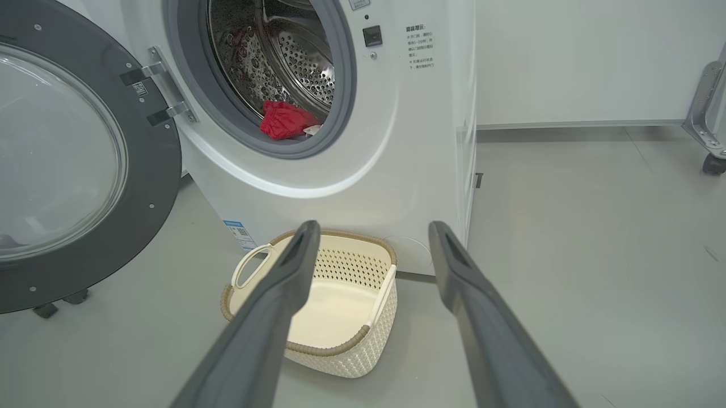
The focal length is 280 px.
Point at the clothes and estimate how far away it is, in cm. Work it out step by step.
Pixel: (283, 119)
Opposite edges: (264, 118), (311, 125)
Apparent size = √((311 − 264)² + (125 − 118)²) = 48 px
Physical size ≈ 8.9 cm
Distance = focal length × physical size / apparent size = 280 × 8.9 / 48 = 51.9 cm
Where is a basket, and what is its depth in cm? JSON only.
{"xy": [351, 363], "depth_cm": 40.4}
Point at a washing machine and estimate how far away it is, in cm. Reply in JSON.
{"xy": [397, 147], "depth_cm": 38.9}
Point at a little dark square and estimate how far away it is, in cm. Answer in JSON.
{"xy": [372, 34], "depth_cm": 32.5}
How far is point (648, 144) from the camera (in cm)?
76.1
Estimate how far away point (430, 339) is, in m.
0.472
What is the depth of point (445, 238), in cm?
10.4
